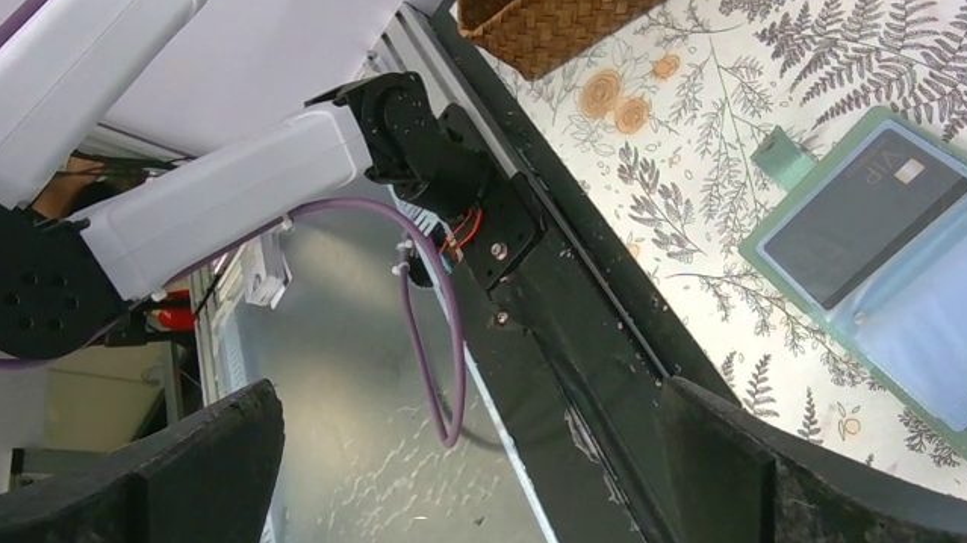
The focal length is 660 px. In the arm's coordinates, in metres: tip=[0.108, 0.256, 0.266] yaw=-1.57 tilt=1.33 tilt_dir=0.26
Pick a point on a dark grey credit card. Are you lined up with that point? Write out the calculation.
Dark grey credit card: pixel (893, 191)
Spot straight below the gripper: (863, 468)
Gap right in the image ≈ 0.042 m
Gap up in the image ≈ 0.131 m
Image right, in the arm's axes = (cos(yaw), sin(yaw)) = (cos(-1.57), sin(-1.57)) = (0.001, -1.000)
Image up, in the arm's axes = (-sin(yaw), cos(yaw)) = (1.000, 0.001)
Move = gap right × image right + gap up × image up = 0.042 × (0.001, -1.000) + 0.131 × (1.000, 0.001) = (0.131, -0.042) m
New position = tip + move = (0.108, 0.256) + (0.131, -0.042) = (0.239, 0.214) m
Distance to move = √(0.131² + (-0.042)²) = 0.138 m
Lined up (within 0.02 m)? 0.138 ≥ 0.02, so no
